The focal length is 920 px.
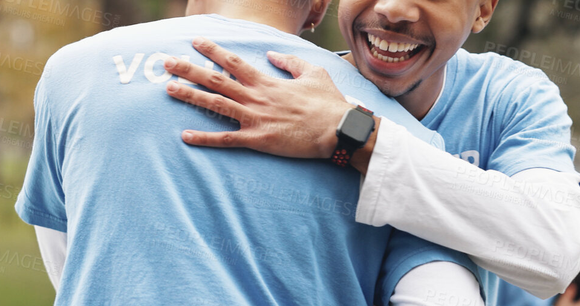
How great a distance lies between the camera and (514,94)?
2.23 meters

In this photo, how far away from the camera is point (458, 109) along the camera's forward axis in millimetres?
2290

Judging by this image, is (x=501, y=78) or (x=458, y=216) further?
(x=501, y=78)

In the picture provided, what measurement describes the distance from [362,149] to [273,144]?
18cm

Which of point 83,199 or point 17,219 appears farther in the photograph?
point 17,219

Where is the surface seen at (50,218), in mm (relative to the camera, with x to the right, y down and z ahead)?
(-535, 144, 2094)

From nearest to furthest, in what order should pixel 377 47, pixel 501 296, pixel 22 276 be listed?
1. pixel 377 47
2. pixel 501 296
3. pixel 22 276

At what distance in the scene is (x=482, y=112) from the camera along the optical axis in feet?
7.45

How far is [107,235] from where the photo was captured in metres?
1.74

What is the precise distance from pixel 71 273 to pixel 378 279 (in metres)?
0.61

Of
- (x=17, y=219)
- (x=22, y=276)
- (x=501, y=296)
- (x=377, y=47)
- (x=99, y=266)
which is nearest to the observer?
(x=99, y=266)

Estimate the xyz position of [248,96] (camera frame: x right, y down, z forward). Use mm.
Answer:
(-80, -111, 1807)

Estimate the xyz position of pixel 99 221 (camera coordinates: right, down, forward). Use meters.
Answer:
(-0.36, 0.13, 1.75)

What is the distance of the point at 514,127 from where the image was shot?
2182mm

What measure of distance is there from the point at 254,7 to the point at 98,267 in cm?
68

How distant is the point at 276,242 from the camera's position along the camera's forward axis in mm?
1736

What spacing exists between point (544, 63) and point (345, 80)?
11.5 metres

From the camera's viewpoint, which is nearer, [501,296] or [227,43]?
[227,43]

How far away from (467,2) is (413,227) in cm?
66

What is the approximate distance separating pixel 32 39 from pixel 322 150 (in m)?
29.8

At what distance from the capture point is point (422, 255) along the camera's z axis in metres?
1.82

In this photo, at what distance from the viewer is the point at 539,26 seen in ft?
47.7

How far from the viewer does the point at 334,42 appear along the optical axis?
11857 millimetres
